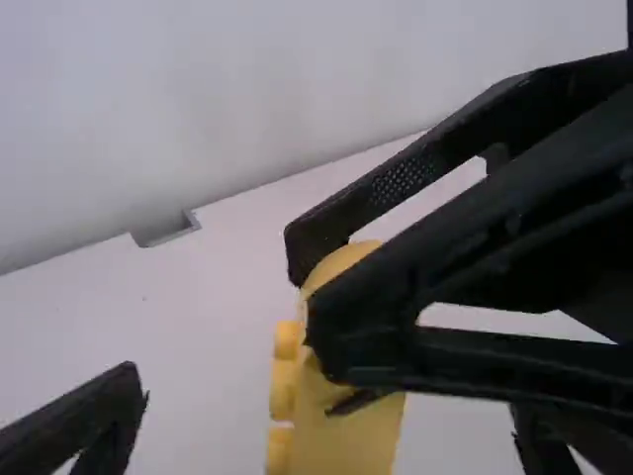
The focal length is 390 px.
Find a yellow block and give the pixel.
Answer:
(341, 435)

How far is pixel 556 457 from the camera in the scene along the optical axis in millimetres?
80

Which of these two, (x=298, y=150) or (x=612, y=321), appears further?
(x=298, y=150)

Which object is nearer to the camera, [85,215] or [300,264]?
[300,264]

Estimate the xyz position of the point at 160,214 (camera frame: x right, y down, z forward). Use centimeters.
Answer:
(-18.7, -3.1, 43.8)

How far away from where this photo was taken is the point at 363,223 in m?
0.095

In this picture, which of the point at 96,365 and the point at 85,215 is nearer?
the point at 96,365

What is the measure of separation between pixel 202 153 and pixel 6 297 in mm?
222

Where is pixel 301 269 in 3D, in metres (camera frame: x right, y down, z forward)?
(-0.006, 0.007, 0.093)

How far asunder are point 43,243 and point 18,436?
15.13 inches

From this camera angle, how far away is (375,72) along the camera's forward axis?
523 millimetres

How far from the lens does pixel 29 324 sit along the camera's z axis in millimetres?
313

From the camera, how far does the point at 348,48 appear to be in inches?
18.34

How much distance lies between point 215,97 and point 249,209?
12.9 cm

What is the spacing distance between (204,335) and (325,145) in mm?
325

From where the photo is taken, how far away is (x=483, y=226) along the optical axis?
56mm

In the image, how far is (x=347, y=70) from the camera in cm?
48.7

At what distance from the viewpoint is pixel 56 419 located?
2.61 inches
